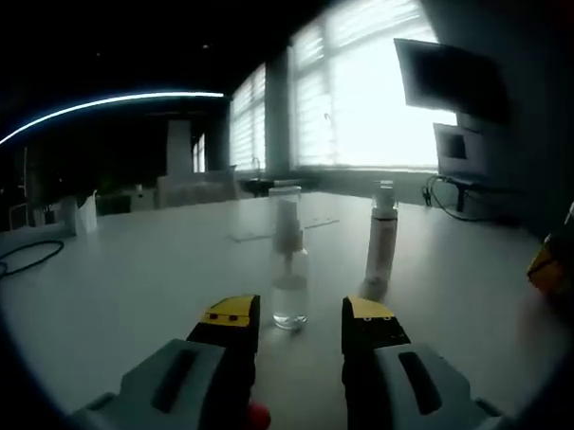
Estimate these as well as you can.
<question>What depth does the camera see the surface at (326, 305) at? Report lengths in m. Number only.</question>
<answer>0.194</answer>
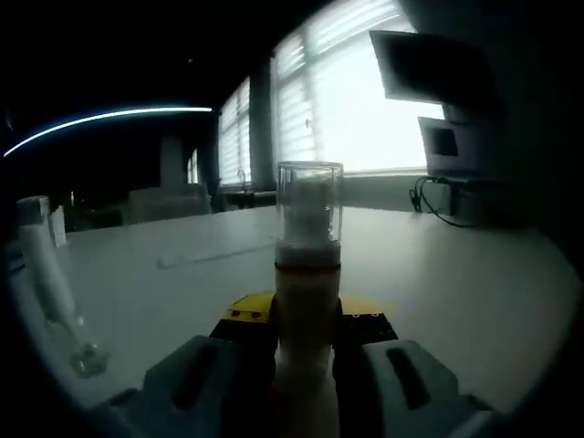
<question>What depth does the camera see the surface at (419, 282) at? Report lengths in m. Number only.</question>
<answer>0.184</answer>
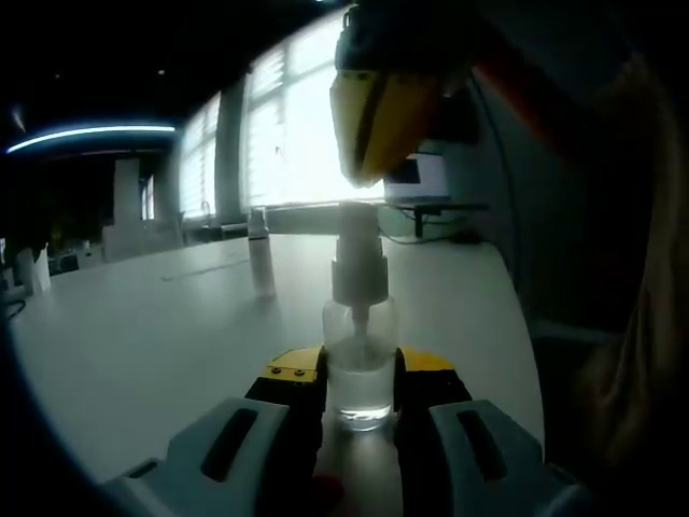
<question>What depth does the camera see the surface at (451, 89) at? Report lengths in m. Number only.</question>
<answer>0.092</answer>
